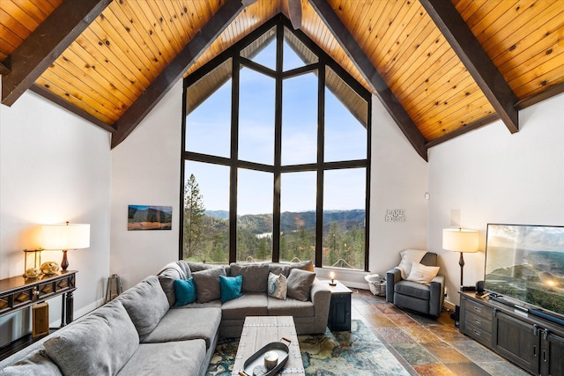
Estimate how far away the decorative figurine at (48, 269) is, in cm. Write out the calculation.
Edges: (40, 268), (59, 268)
True size ~ 22.0 cm
Apparent size = 59 - 40 = 19 px
Focal length ~ 280 px
Distance from the camera = focal length * true size / apparent size = 280 * 22.0 / 19 = 324.2 cm
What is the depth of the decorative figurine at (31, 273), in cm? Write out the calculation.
Edges: (23, 273), (41, 273)
True size ~ 19.1 cm
Apparent size = 41 - 23 = 18 px
Distance from the camera = focal length * true size / apparent size = 280 * 19.1 / 18 = 297.1 cm
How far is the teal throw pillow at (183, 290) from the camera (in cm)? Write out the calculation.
Edges: (185, 279), (185, 305)
True size ~ 33.1 cm
Apparent size = 305 - 279 = 26 px
Distance from the camera = focal length * true size / apparent size = 280 * 33.1 / 26 = 356.5 cm
